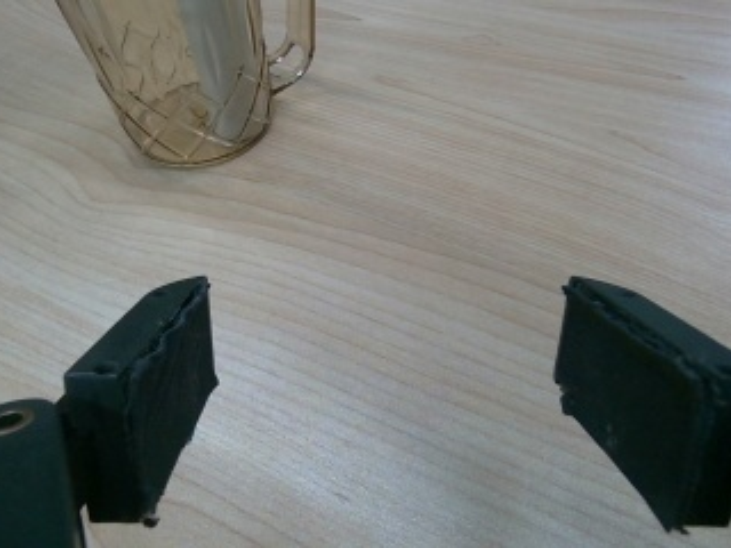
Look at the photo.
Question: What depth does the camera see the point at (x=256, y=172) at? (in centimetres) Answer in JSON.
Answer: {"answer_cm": 21.8}

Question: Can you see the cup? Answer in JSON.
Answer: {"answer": true}

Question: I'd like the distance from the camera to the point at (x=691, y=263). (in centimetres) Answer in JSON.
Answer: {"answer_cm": 18.5}

